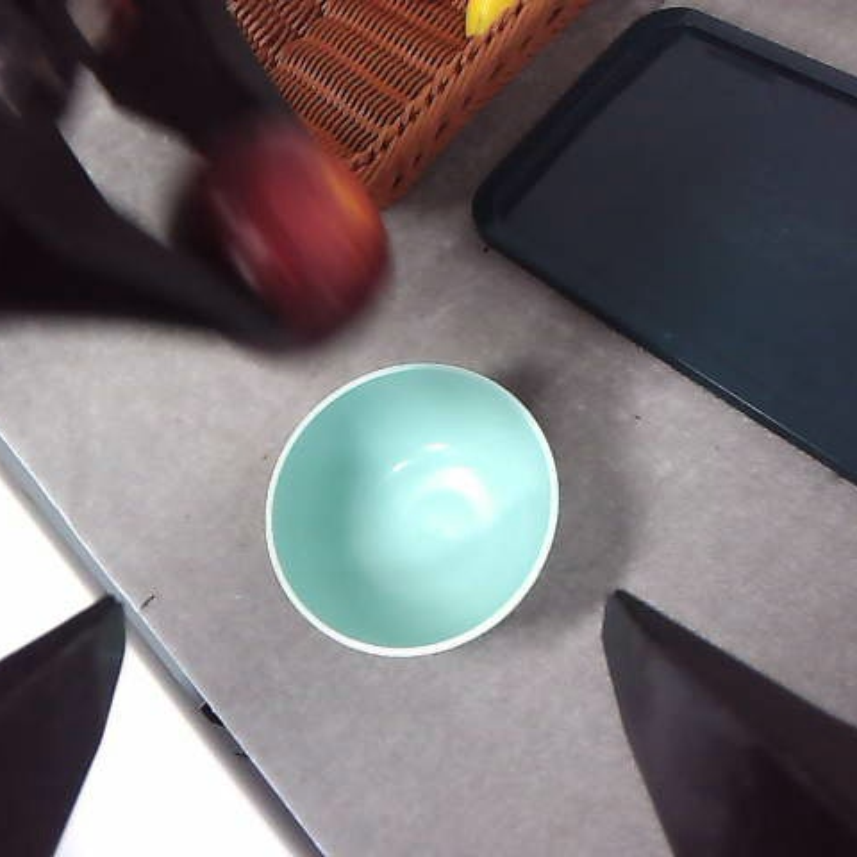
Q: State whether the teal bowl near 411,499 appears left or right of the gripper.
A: Right
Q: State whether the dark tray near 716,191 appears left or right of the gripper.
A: Right
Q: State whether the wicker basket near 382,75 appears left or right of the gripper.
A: Right
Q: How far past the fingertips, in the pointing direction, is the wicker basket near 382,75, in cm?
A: 40.7 cm
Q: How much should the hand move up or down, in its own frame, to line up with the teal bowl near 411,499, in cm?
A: Down 9.6 cm
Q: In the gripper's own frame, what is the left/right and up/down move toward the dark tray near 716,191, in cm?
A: Right 16.6 cm, up 3.7 cm
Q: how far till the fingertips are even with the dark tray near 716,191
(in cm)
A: 29.2 cm
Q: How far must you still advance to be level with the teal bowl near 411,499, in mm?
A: 234 mm
